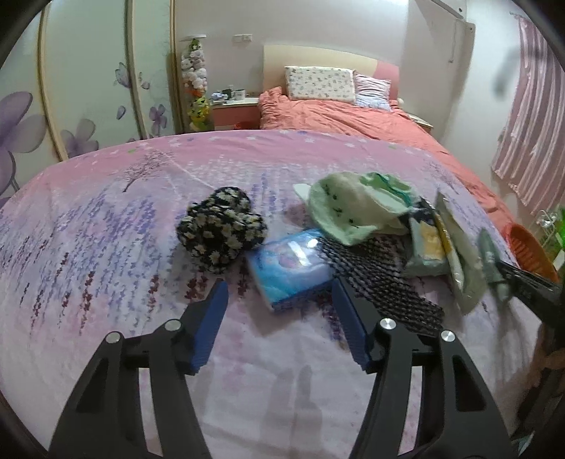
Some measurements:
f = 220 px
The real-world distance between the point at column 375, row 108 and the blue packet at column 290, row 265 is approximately 2.138 meters.
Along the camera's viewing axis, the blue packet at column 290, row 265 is 0.159 meters out.
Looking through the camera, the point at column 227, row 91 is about 1.688 meters away.
